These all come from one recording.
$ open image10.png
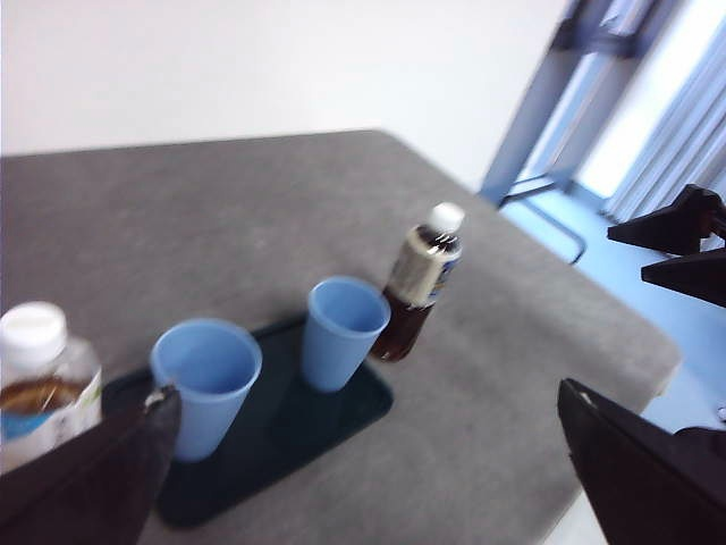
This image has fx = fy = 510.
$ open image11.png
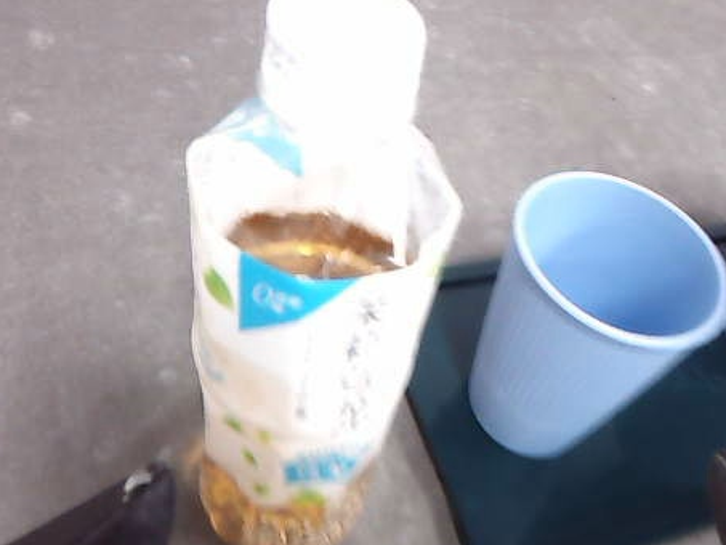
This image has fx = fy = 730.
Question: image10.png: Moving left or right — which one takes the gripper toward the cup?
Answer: left

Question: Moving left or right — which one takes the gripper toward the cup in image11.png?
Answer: right

